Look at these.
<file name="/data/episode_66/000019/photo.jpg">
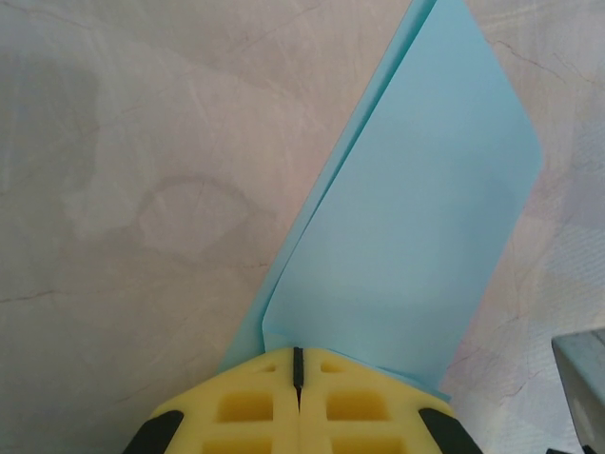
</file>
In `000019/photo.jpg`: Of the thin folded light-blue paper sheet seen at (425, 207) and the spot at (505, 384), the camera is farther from the spot at (505, 384).
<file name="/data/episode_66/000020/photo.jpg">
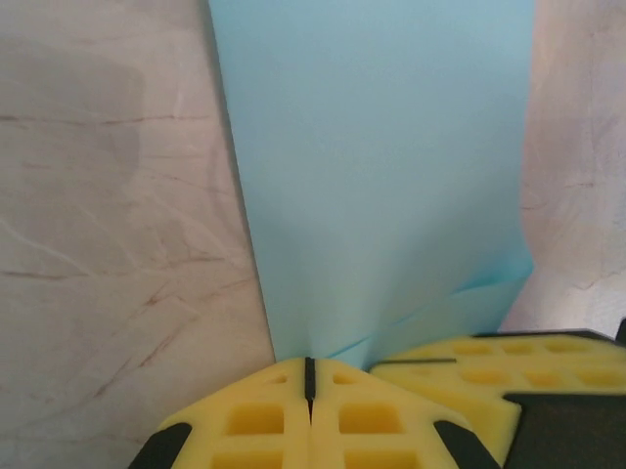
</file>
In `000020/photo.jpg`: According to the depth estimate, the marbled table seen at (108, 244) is 64 millimeters from the camera.
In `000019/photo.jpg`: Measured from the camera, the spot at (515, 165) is 150 millimeters away.
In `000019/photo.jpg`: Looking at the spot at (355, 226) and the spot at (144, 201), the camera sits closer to the spot at (144, 201).
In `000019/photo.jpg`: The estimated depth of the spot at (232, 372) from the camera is 75 millimeters.
